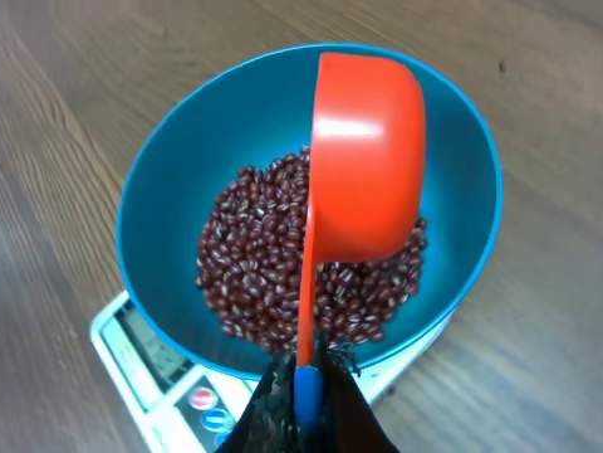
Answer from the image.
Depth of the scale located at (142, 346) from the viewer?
about 9.8 in
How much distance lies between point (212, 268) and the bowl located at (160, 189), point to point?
about 1.9 in
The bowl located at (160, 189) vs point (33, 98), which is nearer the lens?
the bowl located at (160, 189)
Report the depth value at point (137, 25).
about 17.3 in
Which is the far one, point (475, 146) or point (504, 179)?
point (504, 179)
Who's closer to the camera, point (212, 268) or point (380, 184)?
point (380, 184)
